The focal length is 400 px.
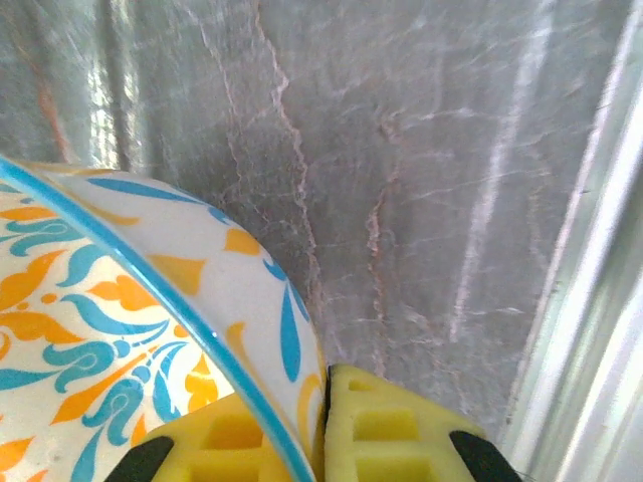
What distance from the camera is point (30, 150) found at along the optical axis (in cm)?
14.7

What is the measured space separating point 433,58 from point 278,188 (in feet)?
0.223

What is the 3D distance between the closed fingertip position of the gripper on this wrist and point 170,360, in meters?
0.067

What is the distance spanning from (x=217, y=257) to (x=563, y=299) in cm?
13.6

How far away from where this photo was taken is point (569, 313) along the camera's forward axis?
0.484 ft

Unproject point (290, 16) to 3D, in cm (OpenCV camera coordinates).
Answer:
(-0.8, -7.3, 12.8)

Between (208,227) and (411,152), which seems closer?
(208,227)

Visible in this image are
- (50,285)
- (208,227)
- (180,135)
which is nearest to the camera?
(208,227)

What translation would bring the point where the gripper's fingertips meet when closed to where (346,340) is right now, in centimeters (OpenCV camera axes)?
(1.1, 0.6, 6.7)

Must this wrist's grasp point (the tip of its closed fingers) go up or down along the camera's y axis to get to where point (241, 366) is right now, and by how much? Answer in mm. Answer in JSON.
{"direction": "up", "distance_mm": 17}

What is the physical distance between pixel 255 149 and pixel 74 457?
11.8cm

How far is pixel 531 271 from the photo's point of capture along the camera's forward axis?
14.7 cm

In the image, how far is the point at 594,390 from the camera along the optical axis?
6.09 inches

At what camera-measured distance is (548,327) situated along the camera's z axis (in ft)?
0.496

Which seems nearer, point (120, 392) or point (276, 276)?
point (276, 276)

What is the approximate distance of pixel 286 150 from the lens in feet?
0.461

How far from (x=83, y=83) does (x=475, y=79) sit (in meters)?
0.135

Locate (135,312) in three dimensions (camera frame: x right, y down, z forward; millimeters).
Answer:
(-61, 24, 132)

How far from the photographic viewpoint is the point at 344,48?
0.130 metres

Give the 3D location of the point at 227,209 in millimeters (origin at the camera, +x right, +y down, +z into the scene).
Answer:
(-33, -12, 148)

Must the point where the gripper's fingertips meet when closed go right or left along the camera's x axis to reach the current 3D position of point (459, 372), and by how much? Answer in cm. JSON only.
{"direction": "right", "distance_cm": 5.8}

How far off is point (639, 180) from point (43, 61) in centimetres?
21.1

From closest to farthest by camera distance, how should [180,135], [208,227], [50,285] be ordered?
[208,227] < [50,285] < [180,135]

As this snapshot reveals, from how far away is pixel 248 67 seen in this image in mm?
133

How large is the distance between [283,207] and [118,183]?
0.079 m

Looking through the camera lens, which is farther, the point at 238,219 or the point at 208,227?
the point at 238,219

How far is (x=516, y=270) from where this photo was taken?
0.147 m
